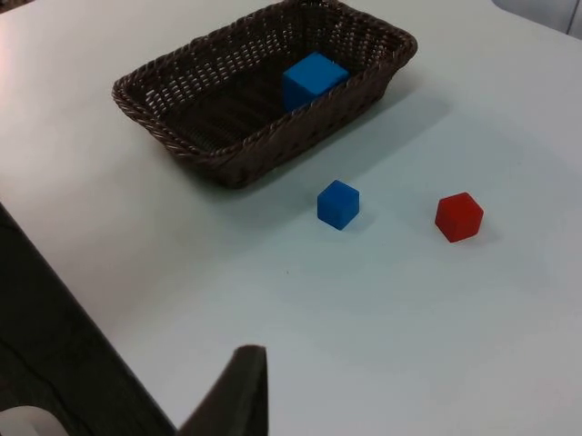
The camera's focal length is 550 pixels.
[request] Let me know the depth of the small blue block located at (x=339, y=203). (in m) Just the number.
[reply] 0.50
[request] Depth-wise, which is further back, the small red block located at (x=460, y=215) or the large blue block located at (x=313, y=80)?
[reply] large blue block
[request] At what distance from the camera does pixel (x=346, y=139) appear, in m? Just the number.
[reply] 0.60
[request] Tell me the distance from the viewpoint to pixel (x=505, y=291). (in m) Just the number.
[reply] 0.46
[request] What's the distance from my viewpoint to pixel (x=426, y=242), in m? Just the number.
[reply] 0.50
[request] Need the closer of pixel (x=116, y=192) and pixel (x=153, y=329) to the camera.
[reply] pixel (x=153, y=329)
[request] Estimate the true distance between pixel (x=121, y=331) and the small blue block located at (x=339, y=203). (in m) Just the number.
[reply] 0.22
